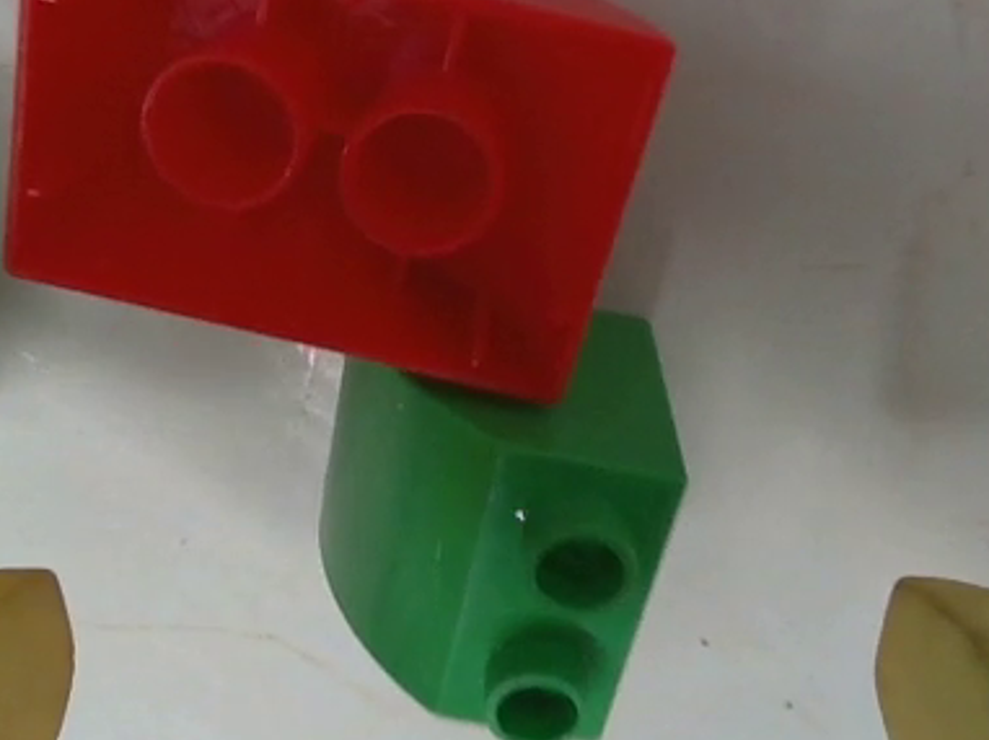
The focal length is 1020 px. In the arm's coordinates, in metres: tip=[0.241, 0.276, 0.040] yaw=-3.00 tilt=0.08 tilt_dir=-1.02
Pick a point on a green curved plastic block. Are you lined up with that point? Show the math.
Green curved plastic block: pixel (495, 529)
Spot straight below the gripper: (478, 622)
Offset right in the image ≈ 0.001 m
Offset up in the image ≈ 0.014 m
Image right, in the arm's axes = (cos(yaw), sin(yaw)) = (cos(-3.00), sin(-3.00)) = (-0.990, -0.141)
Image up, in the arm's axes = (-sin(yaw), cos(yaw)) = (0.141, -0.990)
Move = offset right * image right + offset up * image up = 0.001 * (-0.990, -0.141) + 0.014 * (0.141, -0.990) = (0.001, -0.014) m
Target = tip + move = (0.241, 0.276) + (0.001, -0.014) = (0.242, 0.262) m
Distance to move = sqrt(0.001^2 + (-0.014)^2) = 0.014 m
Lined up (within 0.02 m)? 0.014 < 0.02, so yes
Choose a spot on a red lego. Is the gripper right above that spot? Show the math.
Red lego: pixel (304, 128)
Spot straight below the gripper: (478, 622)
Offset right in the image ≈ -0.015 m
Offset up in the image ≈ 0.046 m
Image right, in the arm's axes = (cos(yaw), sin(yaw)) = (cos(-3.00), sin(-3.00)) = (-0.990, -0.141)
Image up, in the arm's axes = (-sin(yaw), cos(yaw)) = (0.141, -0.990)
Move = offset right * image right + offset up * image up = -0.015 * (-0.990, -0.141) + 0.046 * (0.141, -0.990) = (0.021, -0.043) m
Target = tip + move = (0.241, 0.276) + (0.021, -0.043) = (0.262, 0.233) m
Distance to move = sqrt(0.021^2 + (-0.043)^2) = 0.048 m
Lined up (within 0.02 m)? 0.048 >= 0.02, so no
